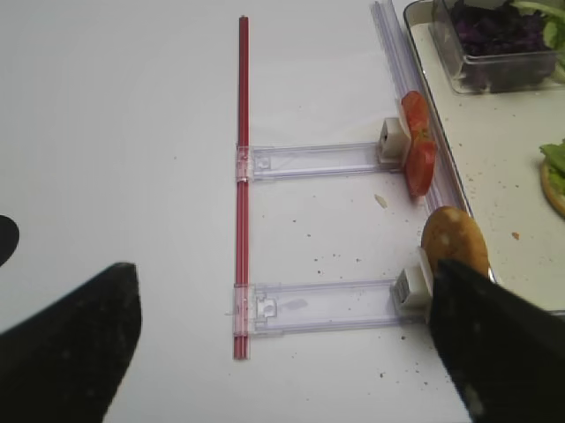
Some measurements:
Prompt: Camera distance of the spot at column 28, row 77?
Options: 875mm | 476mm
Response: 476mm

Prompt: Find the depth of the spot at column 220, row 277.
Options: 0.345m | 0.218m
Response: 0.345m

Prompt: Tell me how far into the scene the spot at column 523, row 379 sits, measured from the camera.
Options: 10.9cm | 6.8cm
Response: 6.8cm

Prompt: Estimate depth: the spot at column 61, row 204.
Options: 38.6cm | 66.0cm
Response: 38.6cm

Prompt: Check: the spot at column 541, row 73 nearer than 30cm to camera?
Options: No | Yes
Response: No

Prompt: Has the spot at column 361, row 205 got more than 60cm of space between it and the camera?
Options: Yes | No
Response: No

